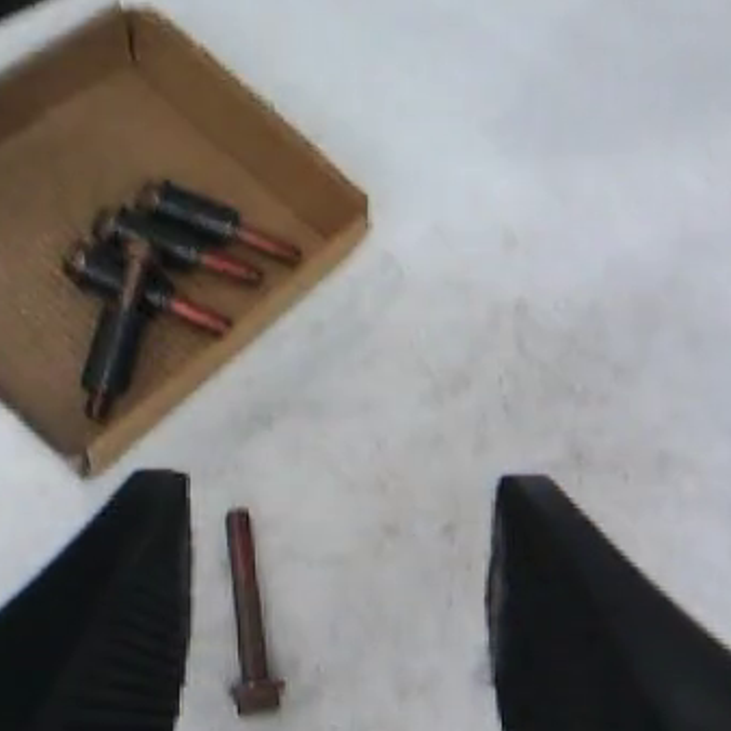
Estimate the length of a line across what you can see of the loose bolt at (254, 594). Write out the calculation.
Real size ≈ 6.8 cm
Opposite edges: (252, 521), (258, 712)
Size in pixels = √((258 - 252)² + (712 - 521)²) = 191 px
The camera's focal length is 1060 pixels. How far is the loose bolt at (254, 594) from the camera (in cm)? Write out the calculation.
Distance = focal length × real size / size in pixels = 1060 × 6.8 / 191 = 37.7 cm
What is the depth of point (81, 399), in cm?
41.9
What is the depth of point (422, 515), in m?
0.423
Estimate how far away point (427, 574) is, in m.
0.413
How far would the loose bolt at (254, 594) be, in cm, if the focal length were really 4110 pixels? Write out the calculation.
Distance = focal length × real size / size in pixels = 4110 × 6.8 / 191 = 146.3 cm
